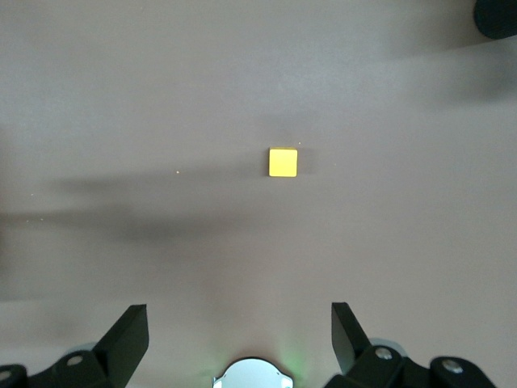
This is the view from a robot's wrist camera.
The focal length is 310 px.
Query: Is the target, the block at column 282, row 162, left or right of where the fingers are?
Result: right
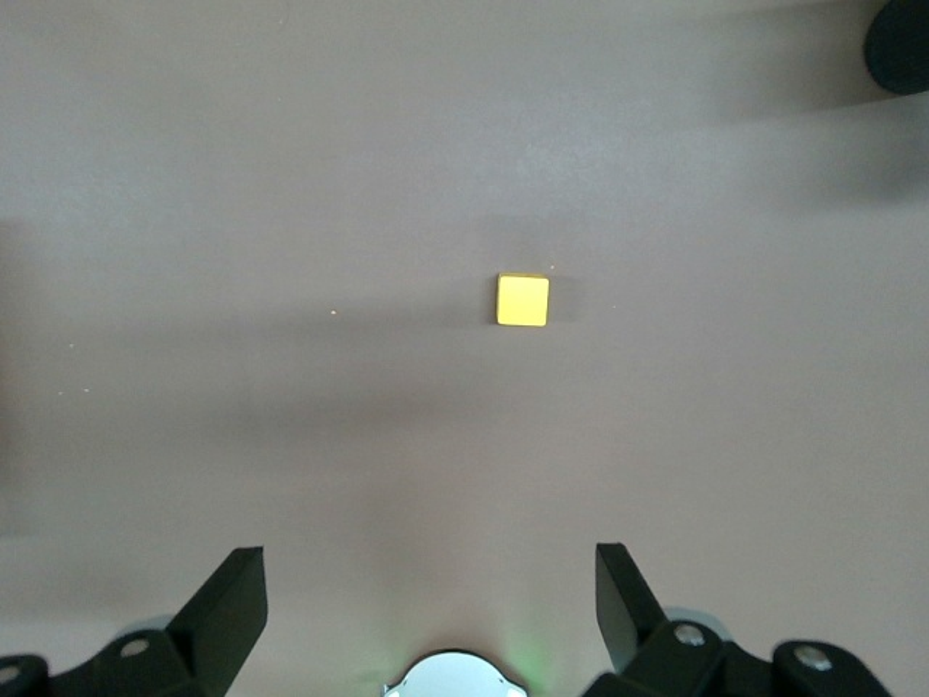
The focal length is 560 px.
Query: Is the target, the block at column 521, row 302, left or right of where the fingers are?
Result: right
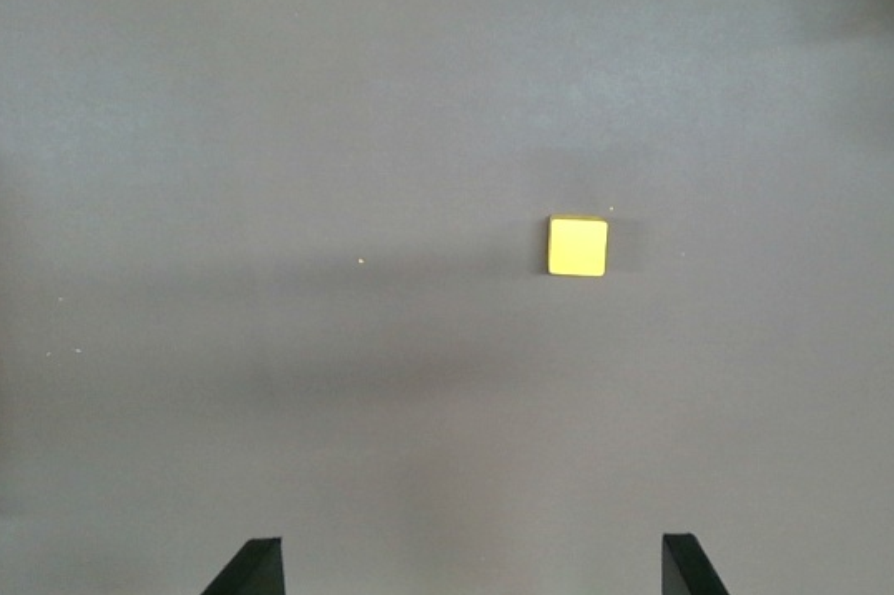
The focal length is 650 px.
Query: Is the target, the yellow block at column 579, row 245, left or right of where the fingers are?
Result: right
